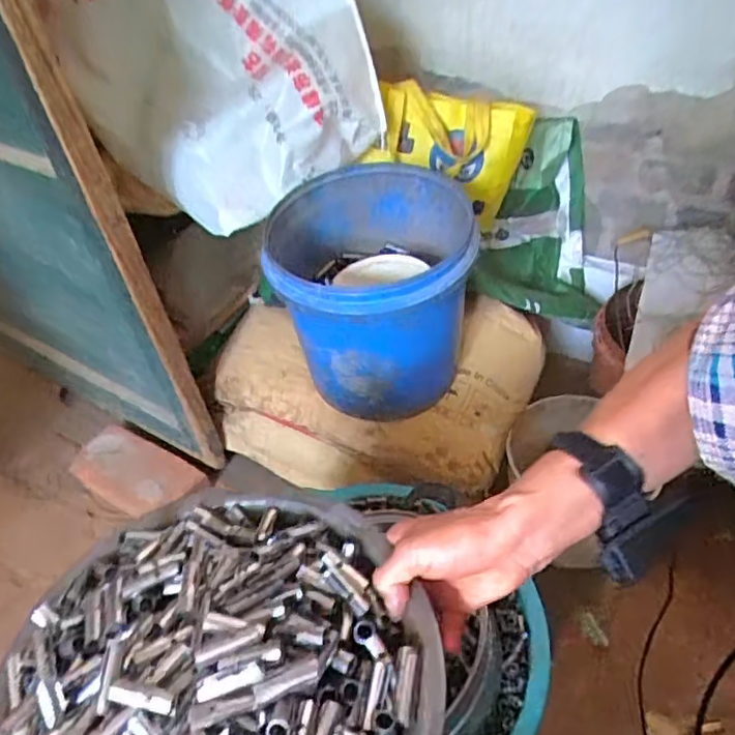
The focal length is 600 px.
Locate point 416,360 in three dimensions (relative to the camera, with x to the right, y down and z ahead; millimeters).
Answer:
(67, -9, 824)

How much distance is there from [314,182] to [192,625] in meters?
0.636

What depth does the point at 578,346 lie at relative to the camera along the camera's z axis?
1.165m

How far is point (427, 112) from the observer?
3.142 feet

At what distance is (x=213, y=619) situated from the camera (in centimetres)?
36.7

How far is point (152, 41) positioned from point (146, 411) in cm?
59.8

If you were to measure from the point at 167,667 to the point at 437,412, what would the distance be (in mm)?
587

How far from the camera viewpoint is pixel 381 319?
707 millimetres

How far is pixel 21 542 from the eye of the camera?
3.392 feet

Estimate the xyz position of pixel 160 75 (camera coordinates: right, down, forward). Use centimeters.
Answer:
(-32.4, -45.9, 94.9)

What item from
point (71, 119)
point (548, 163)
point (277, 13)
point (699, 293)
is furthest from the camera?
point (548, 163)

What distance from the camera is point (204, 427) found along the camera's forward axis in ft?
3.314

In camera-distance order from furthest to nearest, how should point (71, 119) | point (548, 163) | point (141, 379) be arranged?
point (548, 163) → point (141, 379) → point (71, 119)

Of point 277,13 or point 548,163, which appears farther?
point 548,163

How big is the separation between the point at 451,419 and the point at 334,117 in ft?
1.516

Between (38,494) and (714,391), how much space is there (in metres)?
1.150

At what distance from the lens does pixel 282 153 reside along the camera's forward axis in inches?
33.01

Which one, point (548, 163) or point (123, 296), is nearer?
point (123, 296)

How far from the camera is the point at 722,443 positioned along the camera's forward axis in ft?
1.204

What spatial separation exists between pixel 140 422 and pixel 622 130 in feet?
3.578

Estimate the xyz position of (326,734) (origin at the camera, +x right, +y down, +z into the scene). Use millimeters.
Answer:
(-23, 206, 338)

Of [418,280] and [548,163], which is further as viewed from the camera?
[548,163]

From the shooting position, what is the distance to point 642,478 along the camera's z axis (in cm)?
42.2
